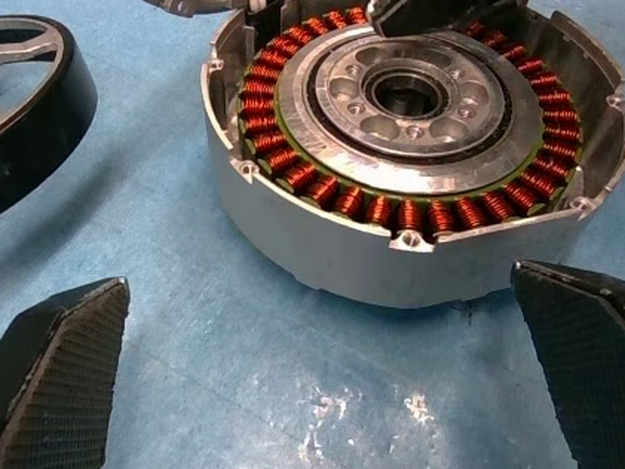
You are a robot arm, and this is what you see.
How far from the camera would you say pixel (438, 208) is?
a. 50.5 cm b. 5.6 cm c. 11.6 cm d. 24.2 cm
c.
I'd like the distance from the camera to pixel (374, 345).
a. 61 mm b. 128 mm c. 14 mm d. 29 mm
b.
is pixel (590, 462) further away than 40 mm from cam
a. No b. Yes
b.
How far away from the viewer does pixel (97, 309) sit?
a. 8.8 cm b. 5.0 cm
a.
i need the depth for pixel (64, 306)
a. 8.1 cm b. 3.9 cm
a.
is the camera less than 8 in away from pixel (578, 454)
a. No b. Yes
b.
